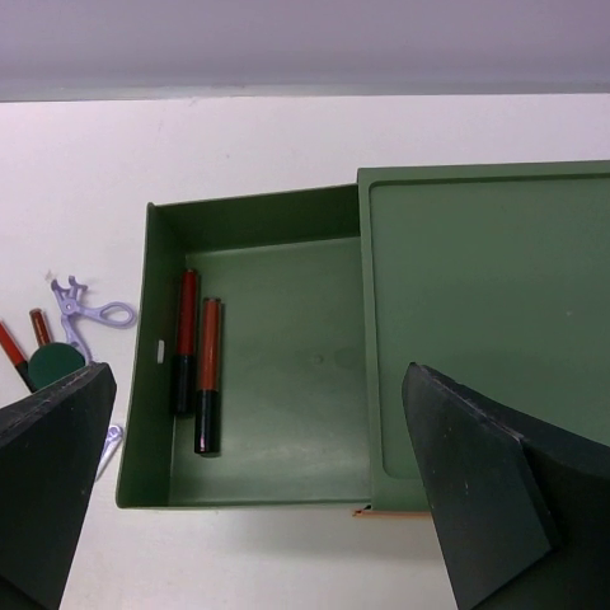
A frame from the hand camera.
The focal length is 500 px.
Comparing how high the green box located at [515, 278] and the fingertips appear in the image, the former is higher.
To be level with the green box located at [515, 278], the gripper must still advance 9.6 centimetres.
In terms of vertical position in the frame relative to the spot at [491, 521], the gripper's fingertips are further up.
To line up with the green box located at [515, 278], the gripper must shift right.
